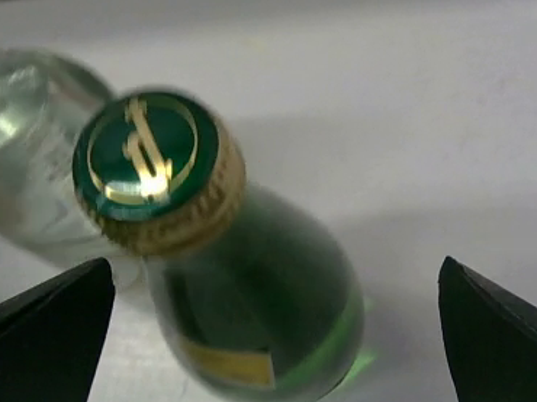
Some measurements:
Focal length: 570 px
What's the distance from my viewpoint to the Perrier bottle at 231,328? I need it in centimetres. Round it.

14 cm

i wonder if the green-and-gold cap at 157,161 is wider than 4 cm
(yes/no)

No

